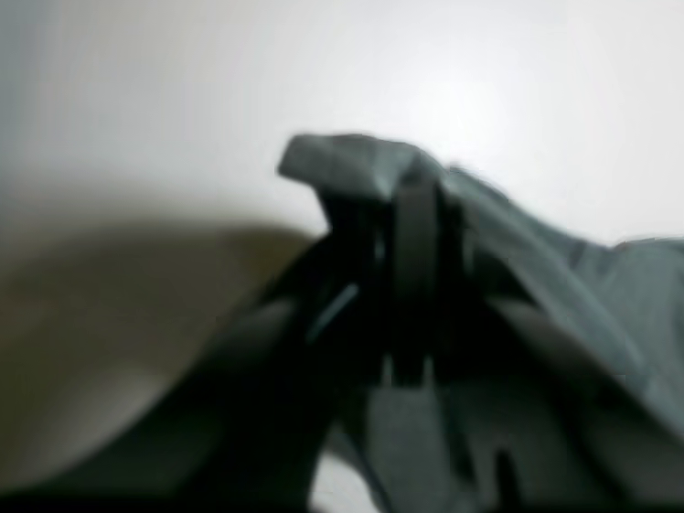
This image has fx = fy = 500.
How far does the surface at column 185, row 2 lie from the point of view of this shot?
15.3 cm
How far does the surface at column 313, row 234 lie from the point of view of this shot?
17.1 cm
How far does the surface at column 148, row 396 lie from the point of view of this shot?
15.7 cm
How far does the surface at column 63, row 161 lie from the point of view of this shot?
14.6 cm
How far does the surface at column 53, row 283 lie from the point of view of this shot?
14.7 cm
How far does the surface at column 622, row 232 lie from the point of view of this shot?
21.7 cm
